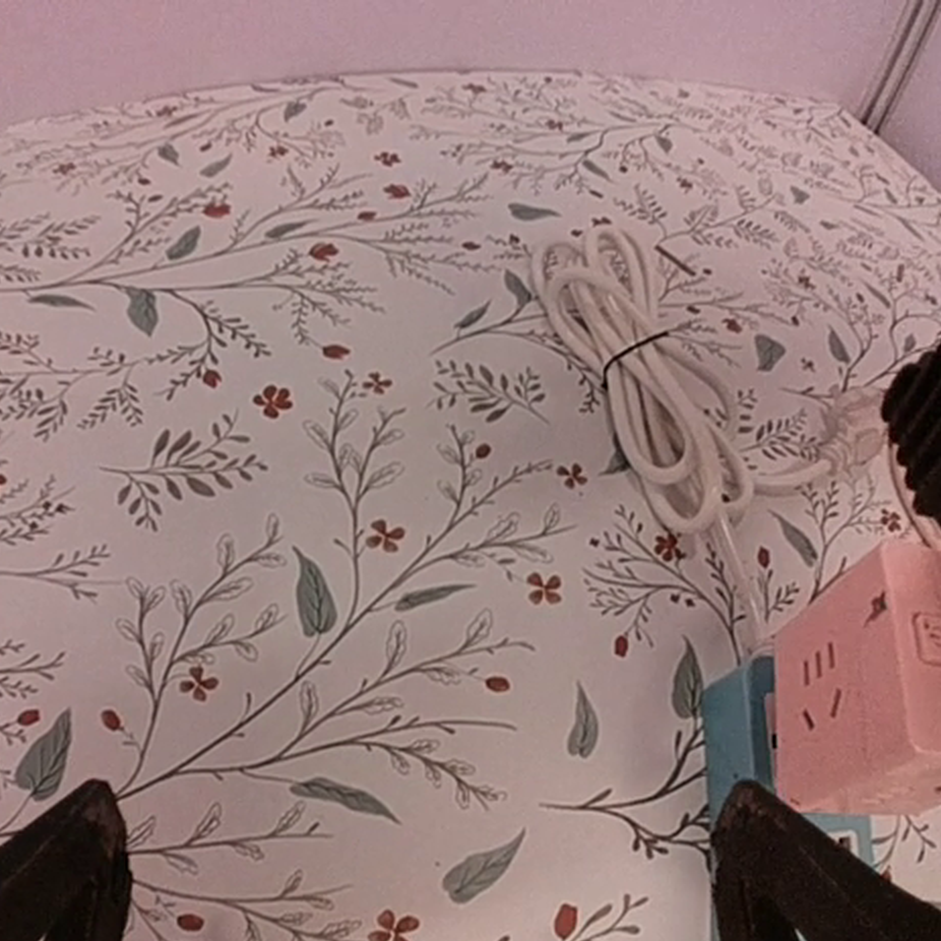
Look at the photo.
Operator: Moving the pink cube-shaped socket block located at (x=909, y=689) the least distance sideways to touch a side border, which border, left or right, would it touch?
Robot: Right
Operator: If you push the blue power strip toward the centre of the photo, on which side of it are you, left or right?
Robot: Right
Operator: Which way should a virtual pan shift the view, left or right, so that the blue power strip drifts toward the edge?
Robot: Left
